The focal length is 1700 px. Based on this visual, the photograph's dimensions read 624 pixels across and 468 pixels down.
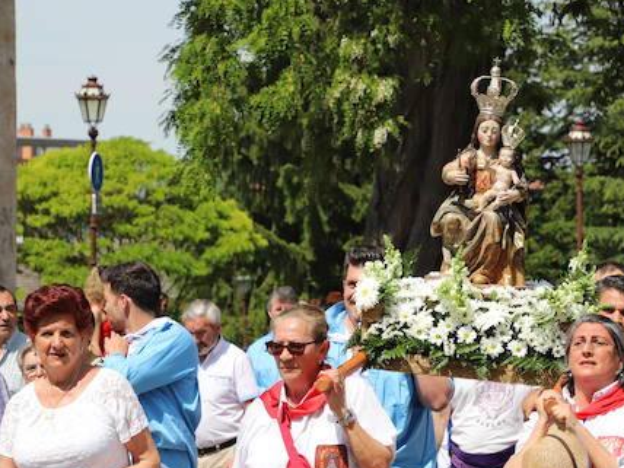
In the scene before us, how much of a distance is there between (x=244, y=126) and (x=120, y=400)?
53.1 feet

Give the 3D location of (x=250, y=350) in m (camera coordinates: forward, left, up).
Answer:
(11.05, 0.40, -0.76)

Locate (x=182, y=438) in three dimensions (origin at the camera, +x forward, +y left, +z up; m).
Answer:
(8.44, 0.64, -1.01)

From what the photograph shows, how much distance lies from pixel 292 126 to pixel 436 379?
13497mm

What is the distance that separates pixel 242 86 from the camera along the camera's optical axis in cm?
2212

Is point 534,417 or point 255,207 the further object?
point 255,207

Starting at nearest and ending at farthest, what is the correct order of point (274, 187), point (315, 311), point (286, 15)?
point (315, 311), point (286, 15), point (274, 187)

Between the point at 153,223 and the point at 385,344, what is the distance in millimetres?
58142

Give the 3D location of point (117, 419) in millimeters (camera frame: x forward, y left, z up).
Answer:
(6659, 757, -722)

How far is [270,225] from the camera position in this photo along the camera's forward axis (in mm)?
56977

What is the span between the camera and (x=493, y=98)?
10511mm

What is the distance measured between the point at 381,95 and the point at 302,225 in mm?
33886

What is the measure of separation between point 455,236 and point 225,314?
4810cm

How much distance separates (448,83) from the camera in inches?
876

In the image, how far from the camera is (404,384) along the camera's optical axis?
9042 mm

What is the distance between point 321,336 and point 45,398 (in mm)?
1132

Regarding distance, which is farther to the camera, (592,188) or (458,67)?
(592,188)

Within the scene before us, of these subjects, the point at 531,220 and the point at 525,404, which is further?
the point at 531,220

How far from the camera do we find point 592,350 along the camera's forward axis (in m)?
6.63

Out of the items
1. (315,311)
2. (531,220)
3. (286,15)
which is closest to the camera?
(315,311)

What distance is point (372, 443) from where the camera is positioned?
6.38 m

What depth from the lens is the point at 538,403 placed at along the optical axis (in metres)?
6.38

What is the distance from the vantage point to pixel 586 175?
55835 millimetres
